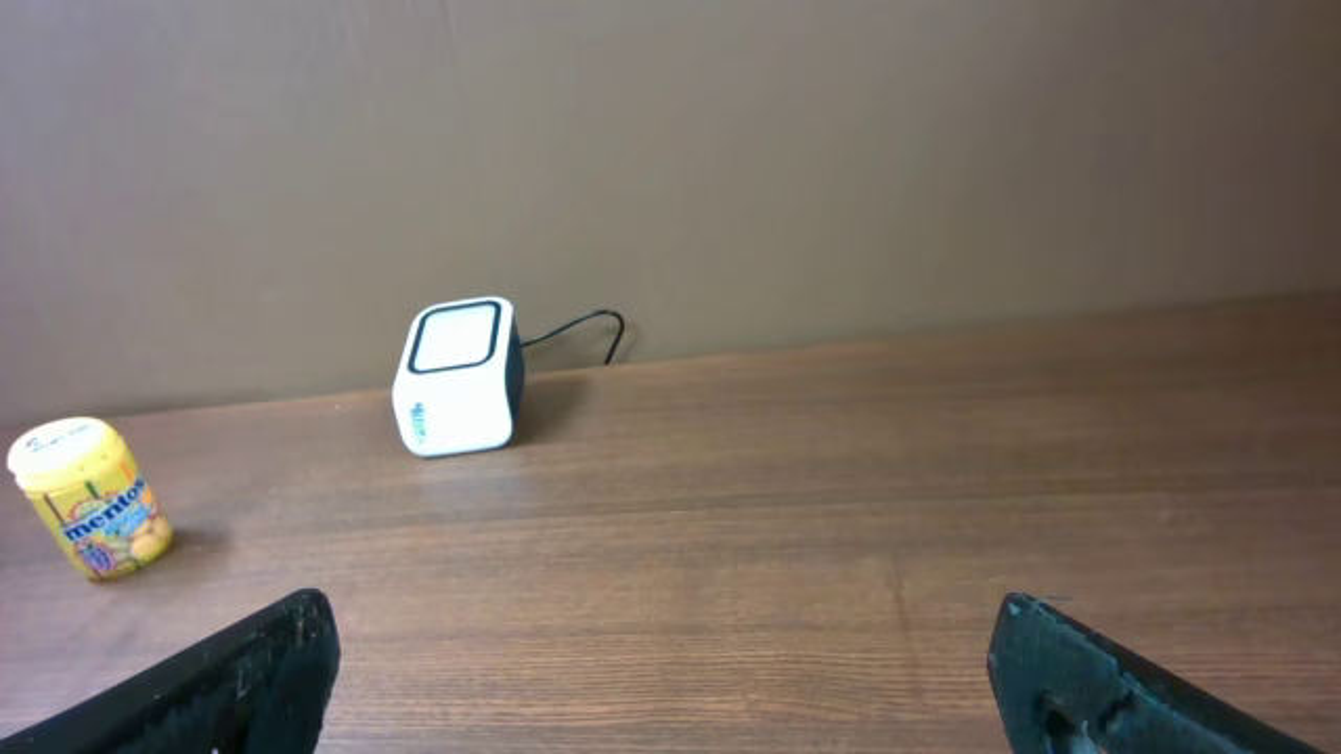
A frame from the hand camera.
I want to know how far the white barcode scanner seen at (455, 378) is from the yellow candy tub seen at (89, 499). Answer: 23.7 centimeters
